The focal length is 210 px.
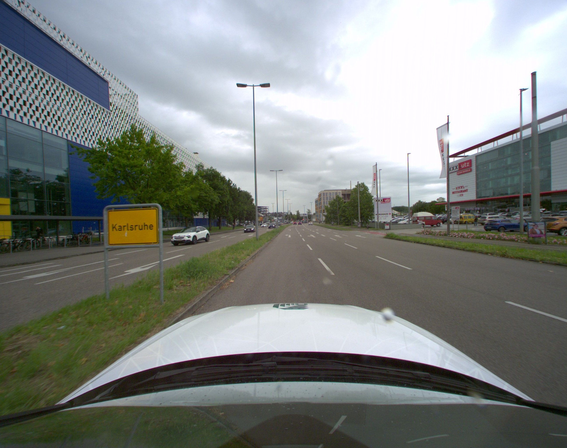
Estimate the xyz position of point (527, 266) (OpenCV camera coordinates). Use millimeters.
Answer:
(8230, 1491, 7285)

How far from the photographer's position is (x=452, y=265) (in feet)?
25.4

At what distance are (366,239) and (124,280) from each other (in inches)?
715

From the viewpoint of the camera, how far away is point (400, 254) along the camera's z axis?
414 inches

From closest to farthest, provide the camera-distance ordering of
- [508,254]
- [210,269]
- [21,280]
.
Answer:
[210,269] → [21,280] → [508,254]

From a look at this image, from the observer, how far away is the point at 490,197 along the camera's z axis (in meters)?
72.6

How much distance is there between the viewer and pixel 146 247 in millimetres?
18026

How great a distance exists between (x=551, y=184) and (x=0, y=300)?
3897 inches

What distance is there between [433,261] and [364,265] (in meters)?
3.08

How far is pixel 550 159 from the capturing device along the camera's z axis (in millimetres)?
59888

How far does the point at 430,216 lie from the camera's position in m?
37.6

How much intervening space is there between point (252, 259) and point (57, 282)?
5809mm

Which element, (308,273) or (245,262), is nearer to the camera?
(308,273)

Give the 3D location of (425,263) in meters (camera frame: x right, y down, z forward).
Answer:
(5.23, 1.52, 8.06)

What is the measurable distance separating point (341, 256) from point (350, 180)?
1816 inches

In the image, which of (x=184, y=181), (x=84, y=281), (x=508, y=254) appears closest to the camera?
(x=84, y=281)

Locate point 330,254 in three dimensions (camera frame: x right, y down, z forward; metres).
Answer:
(2.16, 1.55, 10.64)

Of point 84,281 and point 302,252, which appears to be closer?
point 84,281

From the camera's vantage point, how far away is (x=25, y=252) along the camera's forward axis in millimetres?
15510

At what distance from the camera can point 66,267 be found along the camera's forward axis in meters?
8.91

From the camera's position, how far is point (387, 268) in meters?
7.13

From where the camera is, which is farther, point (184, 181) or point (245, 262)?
point (184, 181)

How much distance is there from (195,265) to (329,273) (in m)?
3.84
